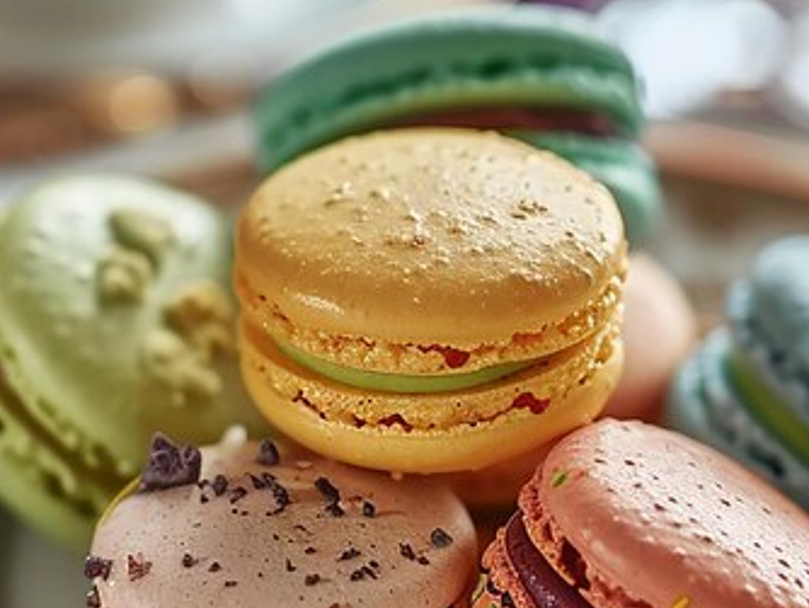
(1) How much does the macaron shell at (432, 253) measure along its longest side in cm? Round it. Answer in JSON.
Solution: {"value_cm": 4}
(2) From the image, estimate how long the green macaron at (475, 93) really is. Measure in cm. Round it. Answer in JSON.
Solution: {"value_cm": 5}
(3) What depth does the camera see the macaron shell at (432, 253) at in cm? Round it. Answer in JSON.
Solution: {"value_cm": 40}
